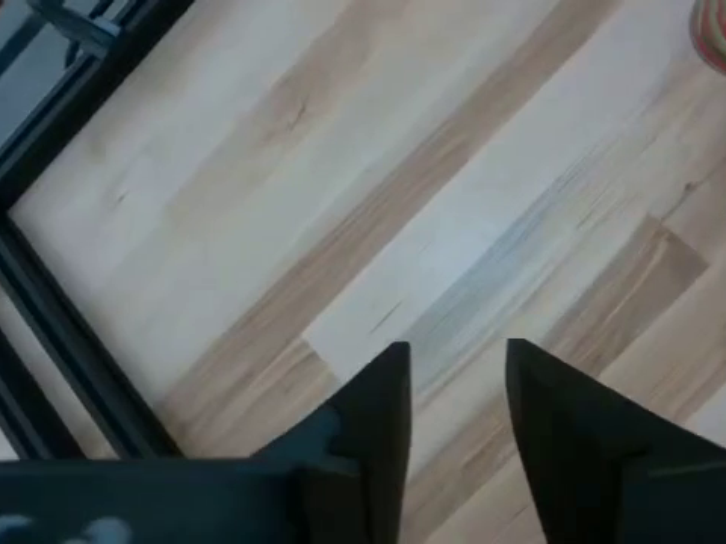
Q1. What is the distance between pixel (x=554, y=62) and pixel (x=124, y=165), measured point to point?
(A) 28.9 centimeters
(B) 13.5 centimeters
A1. A

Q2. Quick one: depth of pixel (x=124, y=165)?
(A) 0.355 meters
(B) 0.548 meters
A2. A

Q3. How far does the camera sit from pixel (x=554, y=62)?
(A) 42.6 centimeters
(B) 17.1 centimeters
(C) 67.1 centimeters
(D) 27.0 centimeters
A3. D

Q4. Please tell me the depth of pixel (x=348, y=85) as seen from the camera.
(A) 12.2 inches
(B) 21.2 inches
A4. A

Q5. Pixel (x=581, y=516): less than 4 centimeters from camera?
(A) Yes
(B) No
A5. B

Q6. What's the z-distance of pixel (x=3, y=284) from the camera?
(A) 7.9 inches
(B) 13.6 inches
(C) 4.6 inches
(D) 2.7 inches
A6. B

